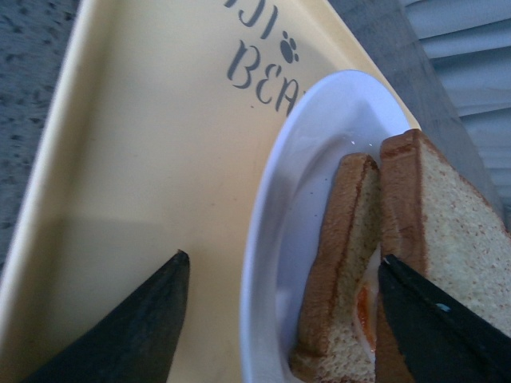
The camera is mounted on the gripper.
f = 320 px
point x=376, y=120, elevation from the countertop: 3.2 cm
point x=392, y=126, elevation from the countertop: 3.6 cm
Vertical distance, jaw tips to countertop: 3.2 cm
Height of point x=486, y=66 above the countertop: 5.3 cm
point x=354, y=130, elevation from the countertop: 2.5 cm
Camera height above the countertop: 9.6 cm
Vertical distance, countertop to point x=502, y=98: 6.2 cm
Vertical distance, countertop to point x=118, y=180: 0.0 cm
